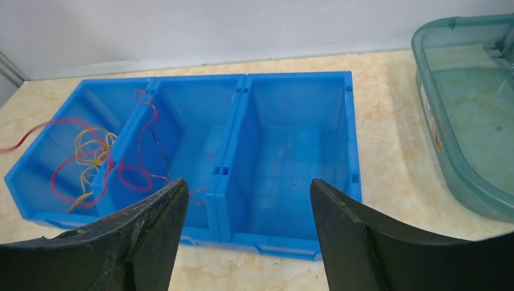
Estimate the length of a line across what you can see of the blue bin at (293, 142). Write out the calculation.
Actual span ≈ 14.7 cm
Edge pixels: (225, 168), (358, 165)
Span in pixels = √((358 − 225)² + (168 − 165)²) = 133 px
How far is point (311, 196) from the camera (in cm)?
14.9
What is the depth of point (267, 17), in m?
0.552
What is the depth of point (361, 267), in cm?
8.1
